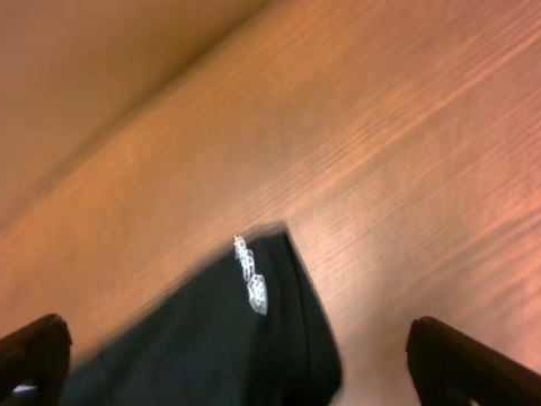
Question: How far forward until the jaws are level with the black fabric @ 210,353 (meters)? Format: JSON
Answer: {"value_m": 0.126}

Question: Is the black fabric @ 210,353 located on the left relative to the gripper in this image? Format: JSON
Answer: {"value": true}

